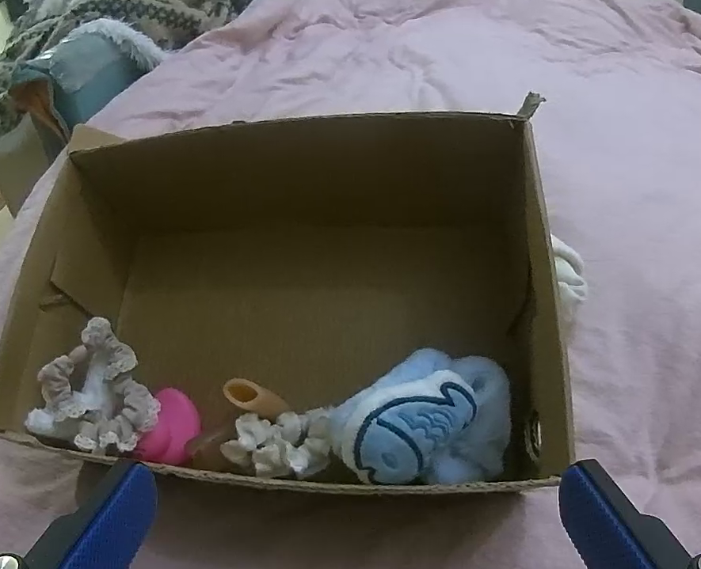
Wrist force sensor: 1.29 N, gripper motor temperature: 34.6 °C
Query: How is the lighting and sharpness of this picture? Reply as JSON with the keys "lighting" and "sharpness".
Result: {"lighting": "dim", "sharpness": "slightly soft"}
Query: What is the distance between the camera and the cardboard box located at column 548, row 285 in mm? Reply in plain English.
Result: Somewhere near 197 millimetres.
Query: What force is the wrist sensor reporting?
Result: 1.29 N
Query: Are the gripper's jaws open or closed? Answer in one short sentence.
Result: The gripper is open, with its jaws wide apart.
Query: The blue fish plush located at column 413, row 423 is how far from the camera in mm? Reply in plain English.
Result: The blue fish plush located at column 413, row 423 sits about 199 millimetres away.
Query: Please determine how far apart the surface at column 139, row 360 and the blue fish plush located at column 413, row 423 are. Report lengths in mm. Reply in plain English.
Result: Close to 206 millimetres.
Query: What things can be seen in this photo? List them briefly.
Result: Cardboard box, scrunchies, pink object, orange tube, fuzzy blue-and-white item, pink bedding, gripper jaws
